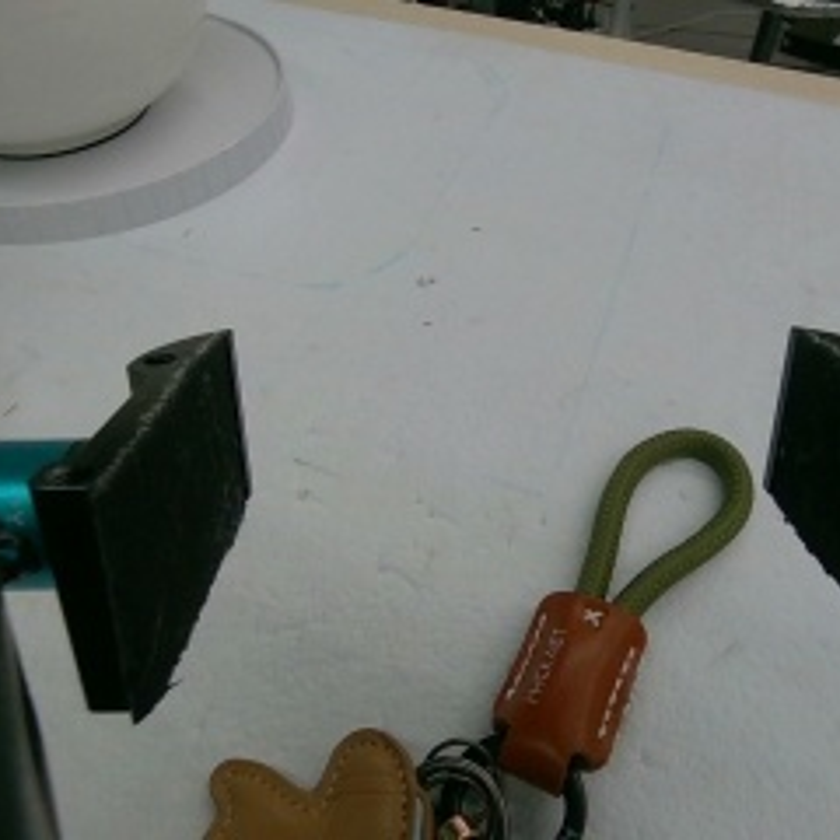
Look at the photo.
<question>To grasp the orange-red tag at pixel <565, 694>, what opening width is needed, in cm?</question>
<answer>2.3cm</answer>
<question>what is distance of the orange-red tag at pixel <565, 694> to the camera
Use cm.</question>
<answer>14.6cm</answer>
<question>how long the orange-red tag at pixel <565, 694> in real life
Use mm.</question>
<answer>38mm</answer>
